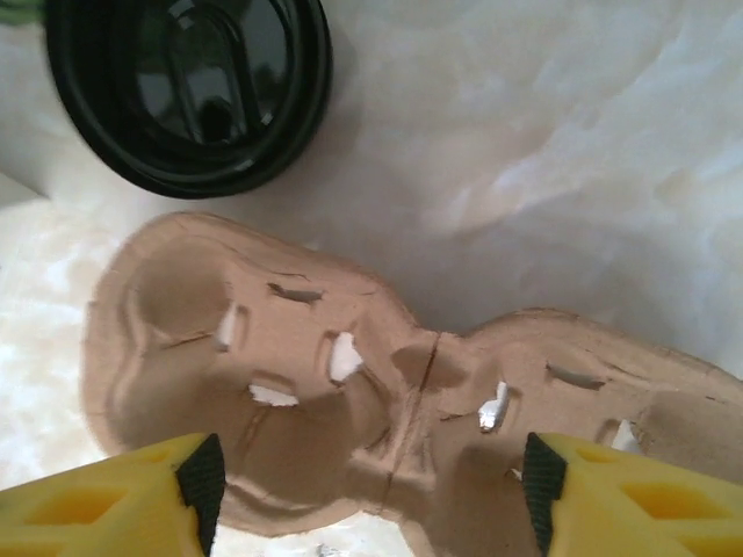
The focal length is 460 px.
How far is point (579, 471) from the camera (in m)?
0.072
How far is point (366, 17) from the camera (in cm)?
16.1
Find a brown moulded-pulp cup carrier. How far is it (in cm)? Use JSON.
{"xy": [383, 384], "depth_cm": 16.2}
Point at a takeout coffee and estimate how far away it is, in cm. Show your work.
Location: (192, 87)
Edge pixels: (60, 99), (329, 99)
Apparent size = 329 - 60 = 269 px
Actual size ≈ 8.6 cm
Depth = focal length * actual size / apparent size = 460 * 8.6 / 269 = 14.7 cm
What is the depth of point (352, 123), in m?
0.169
